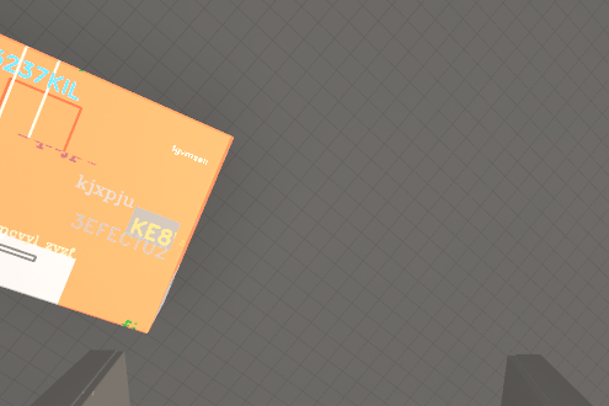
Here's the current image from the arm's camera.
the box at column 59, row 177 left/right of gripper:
left
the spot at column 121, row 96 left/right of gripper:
left
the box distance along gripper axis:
0.072 m
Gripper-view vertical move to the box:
up
